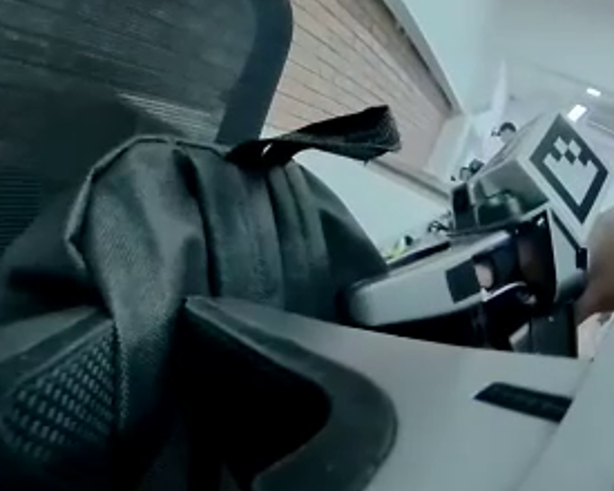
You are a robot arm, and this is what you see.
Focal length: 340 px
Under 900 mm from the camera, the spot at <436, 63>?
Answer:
No.
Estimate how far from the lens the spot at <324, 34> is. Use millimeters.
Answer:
It's about 1137 mm away.
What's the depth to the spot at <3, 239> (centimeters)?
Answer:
The spot at <3, 239> sits about 18.6 cm away.
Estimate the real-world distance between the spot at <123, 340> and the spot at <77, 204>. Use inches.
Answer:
approx 1.7 in
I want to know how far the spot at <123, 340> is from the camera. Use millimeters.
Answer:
89 mm or so.
